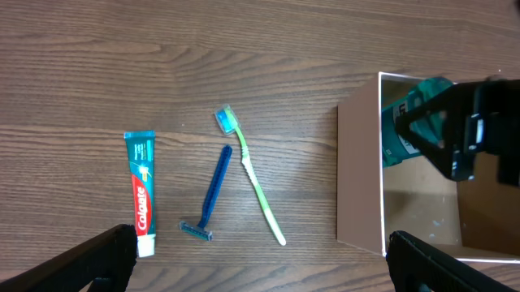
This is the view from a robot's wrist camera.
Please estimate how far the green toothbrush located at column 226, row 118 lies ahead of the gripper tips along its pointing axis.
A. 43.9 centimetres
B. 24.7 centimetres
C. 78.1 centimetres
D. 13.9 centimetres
B. 24.7 centimetres
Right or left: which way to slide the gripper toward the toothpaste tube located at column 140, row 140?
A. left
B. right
A. left
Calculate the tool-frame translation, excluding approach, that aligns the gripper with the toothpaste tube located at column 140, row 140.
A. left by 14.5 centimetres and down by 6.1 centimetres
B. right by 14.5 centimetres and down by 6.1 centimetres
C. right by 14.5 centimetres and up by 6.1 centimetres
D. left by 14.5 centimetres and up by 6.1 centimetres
A. left by 14.5 centimetres and down by 6.1 centimetres
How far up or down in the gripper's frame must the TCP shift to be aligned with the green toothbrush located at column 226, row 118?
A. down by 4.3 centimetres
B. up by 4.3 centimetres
A. down by 4.3 centimetres
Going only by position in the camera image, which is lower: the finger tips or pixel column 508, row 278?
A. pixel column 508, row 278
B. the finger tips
A. pixel column 508, row 278
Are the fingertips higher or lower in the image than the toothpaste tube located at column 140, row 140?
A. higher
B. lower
B. lower
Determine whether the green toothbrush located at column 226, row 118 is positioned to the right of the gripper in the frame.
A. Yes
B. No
B. No
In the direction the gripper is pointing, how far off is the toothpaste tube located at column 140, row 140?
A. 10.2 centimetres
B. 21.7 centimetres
B. 21.7 centimetres
